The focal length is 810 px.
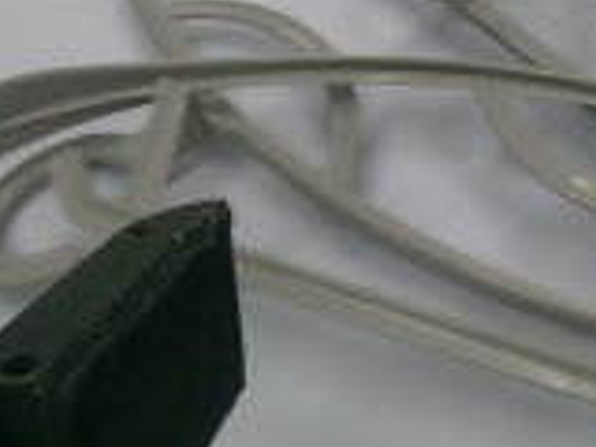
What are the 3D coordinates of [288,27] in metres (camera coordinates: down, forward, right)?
(-0.071, 0.300, -0.002)

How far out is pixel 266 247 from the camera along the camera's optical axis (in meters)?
0.266

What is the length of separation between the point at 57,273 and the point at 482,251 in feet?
0.423

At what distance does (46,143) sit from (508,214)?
6.54 inches

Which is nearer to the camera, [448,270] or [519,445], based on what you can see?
[519,445]

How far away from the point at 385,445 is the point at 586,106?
12.5 centimetres

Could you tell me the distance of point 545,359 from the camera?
218 mm

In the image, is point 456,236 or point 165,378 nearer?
point 165,378

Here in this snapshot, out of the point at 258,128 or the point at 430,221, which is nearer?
the point at 430,221

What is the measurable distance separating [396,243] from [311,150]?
55 mm

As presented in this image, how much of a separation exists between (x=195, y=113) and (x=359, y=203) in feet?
0.225

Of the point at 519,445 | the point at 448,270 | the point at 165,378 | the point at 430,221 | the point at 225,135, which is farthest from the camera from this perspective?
the point at 225,135

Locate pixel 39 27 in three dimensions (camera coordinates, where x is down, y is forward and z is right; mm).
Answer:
(-78, 349, -100)

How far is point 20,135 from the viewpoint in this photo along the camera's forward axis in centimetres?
29.0

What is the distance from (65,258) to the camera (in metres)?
0.270

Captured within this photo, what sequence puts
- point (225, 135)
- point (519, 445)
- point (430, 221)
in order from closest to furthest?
1. point (519, 445)
2. point (430, 221)
3. point (225, 135)

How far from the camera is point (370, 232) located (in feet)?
0.817

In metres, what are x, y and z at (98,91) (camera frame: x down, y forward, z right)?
(-0.044, 0.284, -0.063)

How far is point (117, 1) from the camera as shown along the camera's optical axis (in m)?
0.349

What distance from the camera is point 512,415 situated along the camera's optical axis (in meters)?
0.216

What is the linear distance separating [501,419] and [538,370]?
0.017 meters

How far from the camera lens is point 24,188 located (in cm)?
29.5

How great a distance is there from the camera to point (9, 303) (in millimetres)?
275
